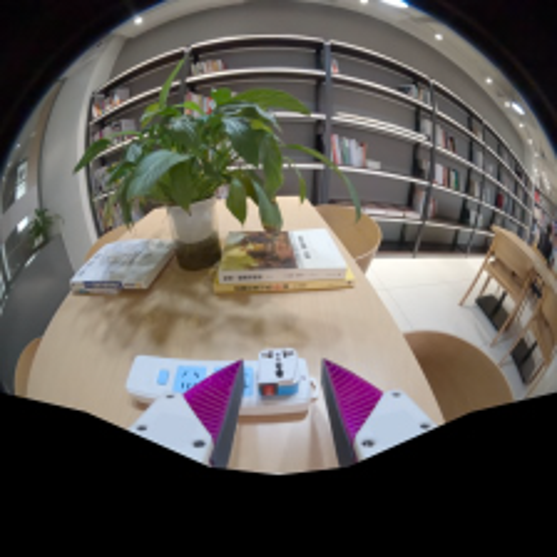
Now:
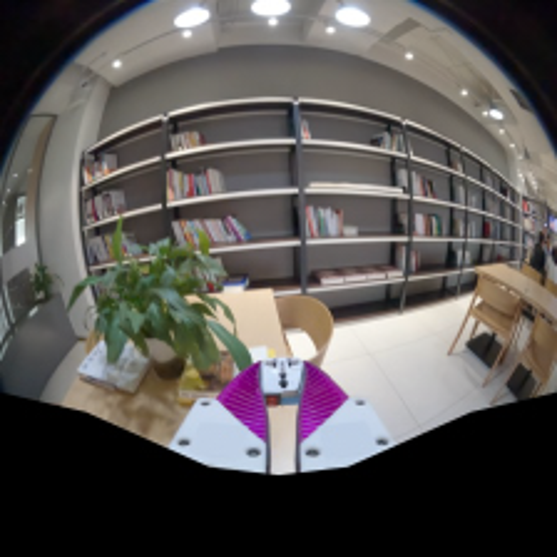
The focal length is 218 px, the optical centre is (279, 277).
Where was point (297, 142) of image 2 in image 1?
[326, 75]
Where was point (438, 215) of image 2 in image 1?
[457, 171]
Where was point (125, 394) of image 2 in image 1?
[134, 294]
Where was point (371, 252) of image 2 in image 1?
[391, 190]
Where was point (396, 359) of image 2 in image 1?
[411, 299]
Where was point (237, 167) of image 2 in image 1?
hidden
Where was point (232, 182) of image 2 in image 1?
hidden
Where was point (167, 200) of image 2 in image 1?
hidden
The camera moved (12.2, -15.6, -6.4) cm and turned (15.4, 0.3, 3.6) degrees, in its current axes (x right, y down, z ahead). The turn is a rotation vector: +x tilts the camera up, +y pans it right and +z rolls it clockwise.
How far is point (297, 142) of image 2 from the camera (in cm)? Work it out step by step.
Match in image 1: (326, 75)
Lens distortion: too large to triangulate
Depth by eye ≈ 142.5 cm
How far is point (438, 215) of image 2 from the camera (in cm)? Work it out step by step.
Match in image 1: (457, 171)
Lens distortion: too large to triangulate
Depth by eye ≈ 199.1 cm
